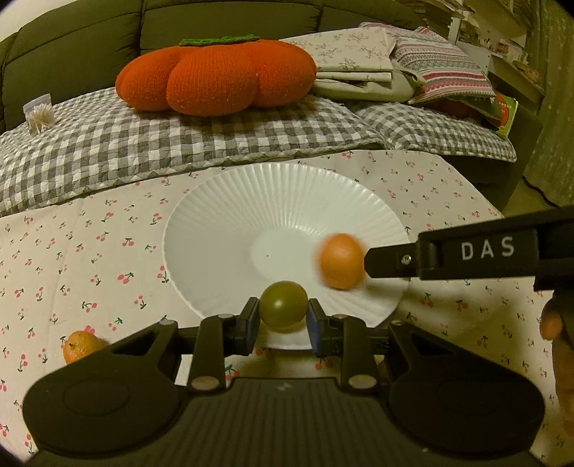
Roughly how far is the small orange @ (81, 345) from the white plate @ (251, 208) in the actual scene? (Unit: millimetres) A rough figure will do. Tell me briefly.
203mm or so.
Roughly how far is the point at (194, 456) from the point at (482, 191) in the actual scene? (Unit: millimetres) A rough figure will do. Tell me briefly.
898mm or so.
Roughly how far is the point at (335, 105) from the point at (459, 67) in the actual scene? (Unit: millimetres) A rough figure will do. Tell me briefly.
408mm or so.
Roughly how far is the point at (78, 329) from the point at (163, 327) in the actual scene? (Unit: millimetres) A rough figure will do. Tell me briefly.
165mm or so.
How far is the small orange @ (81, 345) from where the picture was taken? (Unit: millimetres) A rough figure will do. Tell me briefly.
The camera is 142mm from the small orange @ (81, 345).
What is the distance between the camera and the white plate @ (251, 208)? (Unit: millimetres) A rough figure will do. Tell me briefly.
It's 269mm away.
